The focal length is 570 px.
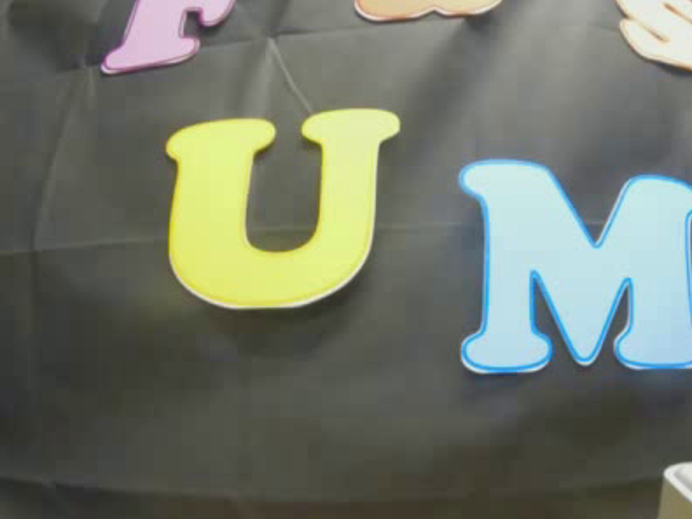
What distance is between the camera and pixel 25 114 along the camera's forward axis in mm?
1000

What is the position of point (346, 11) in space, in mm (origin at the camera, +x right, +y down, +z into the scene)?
(-17, -524, 940)

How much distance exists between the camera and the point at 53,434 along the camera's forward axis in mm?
814

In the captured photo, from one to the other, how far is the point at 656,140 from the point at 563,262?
302 millimetres

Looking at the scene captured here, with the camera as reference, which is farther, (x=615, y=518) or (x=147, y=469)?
(x=147, y=469)

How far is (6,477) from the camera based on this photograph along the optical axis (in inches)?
32.11

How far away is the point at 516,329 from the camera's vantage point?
0.74 m

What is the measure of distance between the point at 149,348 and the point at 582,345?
25.21 inches

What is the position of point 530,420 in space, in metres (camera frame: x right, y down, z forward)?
(0.251, 0.244, 0.700)

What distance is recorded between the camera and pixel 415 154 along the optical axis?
83.7 centimetres

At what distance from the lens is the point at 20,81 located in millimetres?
1035

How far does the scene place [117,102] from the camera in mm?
955

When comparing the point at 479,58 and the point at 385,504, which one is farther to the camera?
the point at 479,58

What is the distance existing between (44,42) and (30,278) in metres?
0.64

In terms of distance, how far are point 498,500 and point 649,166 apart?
2.053 feet

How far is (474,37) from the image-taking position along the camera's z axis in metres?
0.89

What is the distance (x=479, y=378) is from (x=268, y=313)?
1.039 feet

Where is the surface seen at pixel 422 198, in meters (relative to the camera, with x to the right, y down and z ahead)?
(0.107, -0.104, 0.811)

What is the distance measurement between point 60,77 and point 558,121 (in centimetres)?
95.5

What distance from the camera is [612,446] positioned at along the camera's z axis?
2.202 ft
